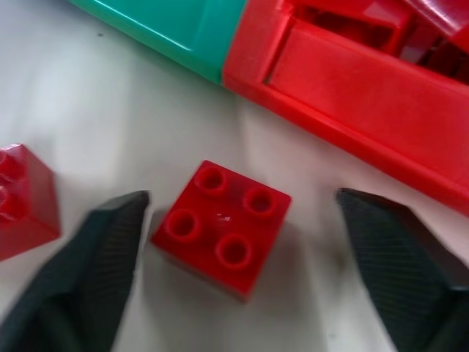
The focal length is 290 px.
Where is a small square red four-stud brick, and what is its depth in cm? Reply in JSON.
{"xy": [220, 228], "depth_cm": 8.5}
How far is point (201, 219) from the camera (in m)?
0.087
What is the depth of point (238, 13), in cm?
9.2
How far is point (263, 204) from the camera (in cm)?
9.2
